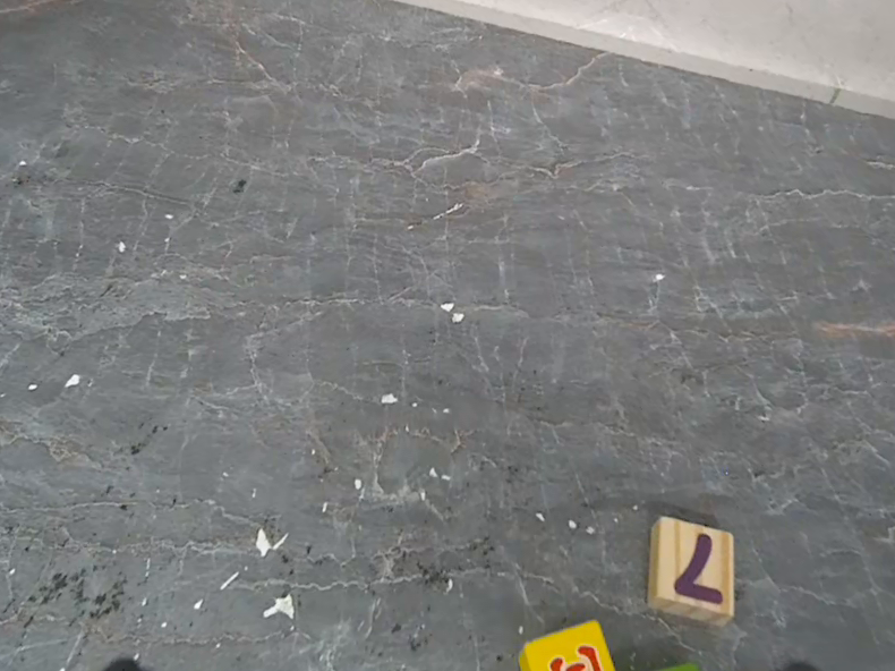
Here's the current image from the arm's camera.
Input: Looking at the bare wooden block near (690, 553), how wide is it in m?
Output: 0.033
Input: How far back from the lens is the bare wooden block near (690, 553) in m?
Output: 0.299
